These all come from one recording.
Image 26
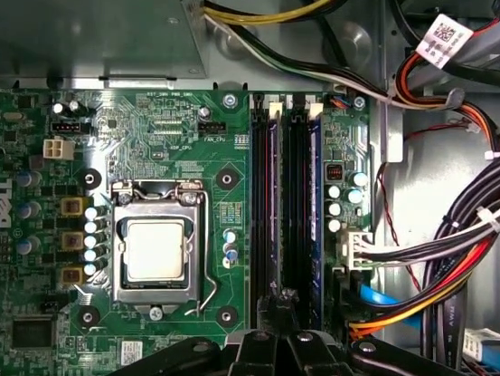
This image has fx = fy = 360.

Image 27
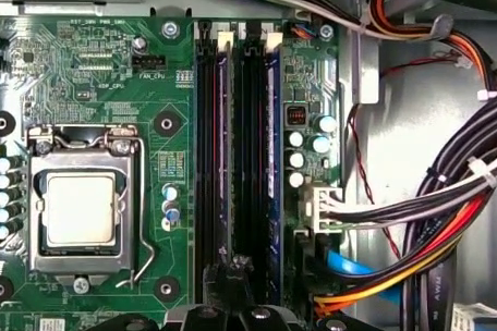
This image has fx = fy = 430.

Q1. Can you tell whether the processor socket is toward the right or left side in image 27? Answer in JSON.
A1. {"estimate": "left"}

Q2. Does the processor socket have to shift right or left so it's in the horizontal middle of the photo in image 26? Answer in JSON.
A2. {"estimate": "right"}

